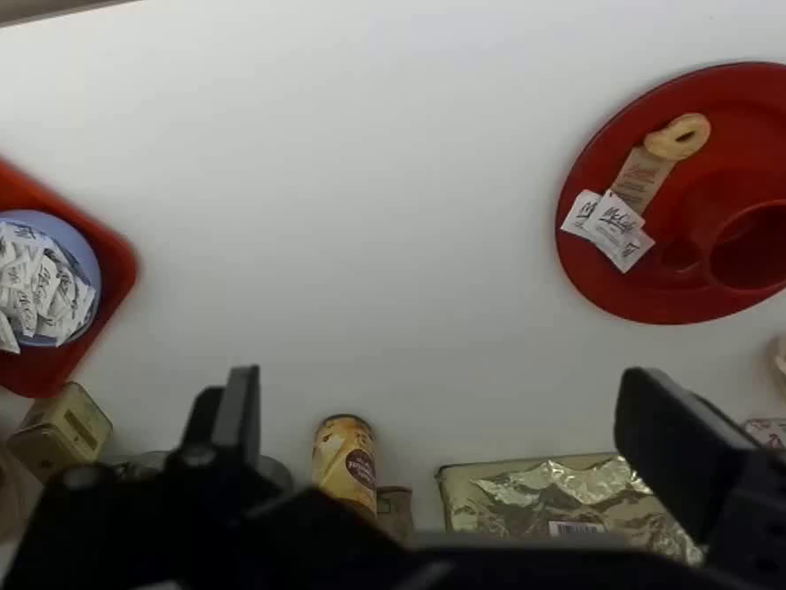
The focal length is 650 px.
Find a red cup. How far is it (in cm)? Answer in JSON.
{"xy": [748, 241], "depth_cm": 63.2}
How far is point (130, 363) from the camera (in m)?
0.813
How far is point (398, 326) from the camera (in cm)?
74.0
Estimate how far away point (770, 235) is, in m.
0.611
